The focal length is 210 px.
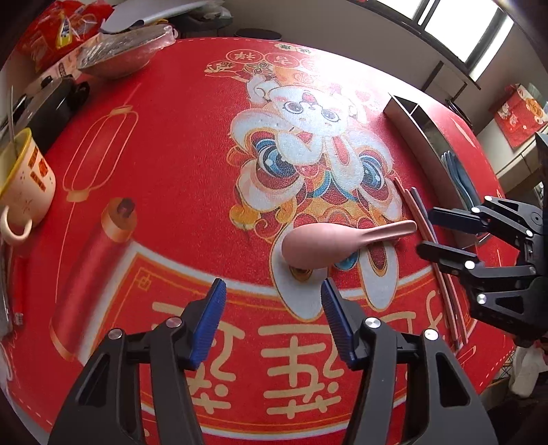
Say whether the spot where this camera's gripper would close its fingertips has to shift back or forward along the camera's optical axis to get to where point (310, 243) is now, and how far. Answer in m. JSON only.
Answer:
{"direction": "forward", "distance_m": 0.027}

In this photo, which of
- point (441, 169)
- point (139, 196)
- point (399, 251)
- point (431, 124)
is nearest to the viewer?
point (139, 196)

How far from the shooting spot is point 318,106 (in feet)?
0.848

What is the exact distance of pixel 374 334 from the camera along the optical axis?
6.8 cm

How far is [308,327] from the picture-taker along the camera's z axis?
15.0 centimetres

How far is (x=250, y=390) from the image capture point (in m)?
0.124

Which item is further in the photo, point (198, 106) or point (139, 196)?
point (198, 106)

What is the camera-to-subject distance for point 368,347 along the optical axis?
2.60 inches

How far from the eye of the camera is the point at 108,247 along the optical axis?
143 mm

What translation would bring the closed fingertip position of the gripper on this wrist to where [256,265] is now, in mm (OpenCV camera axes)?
(-12, -6, 32)

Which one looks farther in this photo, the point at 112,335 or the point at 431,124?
the point at 431,124

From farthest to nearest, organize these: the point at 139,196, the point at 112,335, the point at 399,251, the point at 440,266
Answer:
the point at 399,251 > the point at 139,196 > the point at 440,266 > the point at 112,335

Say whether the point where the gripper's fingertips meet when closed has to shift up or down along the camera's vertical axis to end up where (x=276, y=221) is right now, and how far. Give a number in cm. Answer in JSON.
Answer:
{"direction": "up", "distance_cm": 4.0}

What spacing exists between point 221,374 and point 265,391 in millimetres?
36

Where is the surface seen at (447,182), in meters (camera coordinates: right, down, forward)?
(0.241, -0.062, 0.211)

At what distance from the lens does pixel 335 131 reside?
242 mm

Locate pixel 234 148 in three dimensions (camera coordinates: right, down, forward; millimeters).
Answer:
(-39, -81, 203)

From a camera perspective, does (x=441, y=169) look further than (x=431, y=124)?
No

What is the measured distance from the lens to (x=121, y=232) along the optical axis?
151mm

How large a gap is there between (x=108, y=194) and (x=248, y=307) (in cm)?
17.1

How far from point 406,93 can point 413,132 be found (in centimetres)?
27.3

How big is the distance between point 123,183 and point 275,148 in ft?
0.531

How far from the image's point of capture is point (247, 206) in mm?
181

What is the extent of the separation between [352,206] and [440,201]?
16.8 cm

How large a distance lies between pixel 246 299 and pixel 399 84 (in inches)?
24.73

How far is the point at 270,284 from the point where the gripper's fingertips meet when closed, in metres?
0.030

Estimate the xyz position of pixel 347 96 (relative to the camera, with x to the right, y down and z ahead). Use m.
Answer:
(0.128, -0.223, 0.292)
